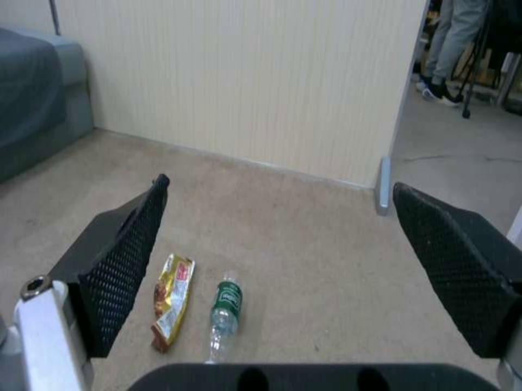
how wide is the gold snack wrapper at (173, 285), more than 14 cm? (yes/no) No
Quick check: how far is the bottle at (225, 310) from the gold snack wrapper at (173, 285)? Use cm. Approx. 15.8 cm
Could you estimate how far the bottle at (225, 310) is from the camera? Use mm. Approx. 522 mm
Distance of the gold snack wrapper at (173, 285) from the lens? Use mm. Approx. 607 mm
